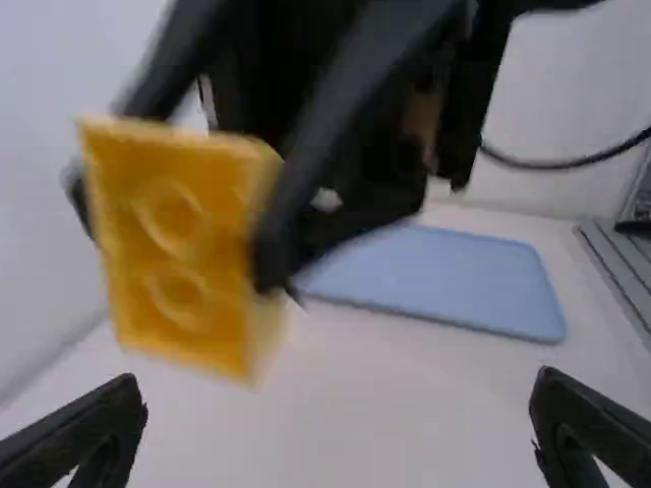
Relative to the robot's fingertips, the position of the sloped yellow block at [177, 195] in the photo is higher.
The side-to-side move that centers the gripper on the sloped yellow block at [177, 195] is 26 millimetres to the left.
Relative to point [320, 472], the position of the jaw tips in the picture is higher.
